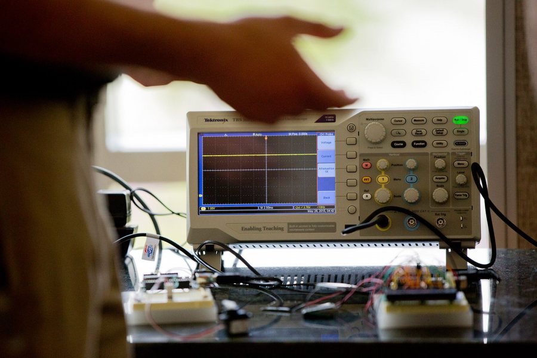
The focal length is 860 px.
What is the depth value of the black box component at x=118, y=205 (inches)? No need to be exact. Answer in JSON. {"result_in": 42}
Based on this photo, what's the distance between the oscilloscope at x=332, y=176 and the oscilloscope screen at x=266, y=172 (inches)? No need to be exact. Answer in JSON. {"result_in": 3}
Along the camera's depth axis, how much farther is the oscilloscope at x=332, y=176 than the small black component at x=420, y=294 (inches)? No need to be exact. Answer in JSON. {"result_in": 7}
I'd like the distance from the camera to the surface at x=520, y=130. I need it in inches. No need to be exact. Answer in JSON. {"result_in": 50}
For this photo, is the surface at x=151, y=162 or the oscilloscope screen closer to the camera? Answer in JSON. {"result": "oscilloscope screen"}
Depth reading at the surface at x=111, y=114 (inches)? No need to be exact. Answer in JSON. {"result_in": 58}
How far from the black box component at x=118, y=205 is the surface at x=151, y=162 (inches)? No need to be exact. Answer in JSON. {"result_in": 14}
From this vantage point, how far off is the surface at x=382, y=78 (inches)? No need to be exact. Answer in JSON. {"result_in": 55}
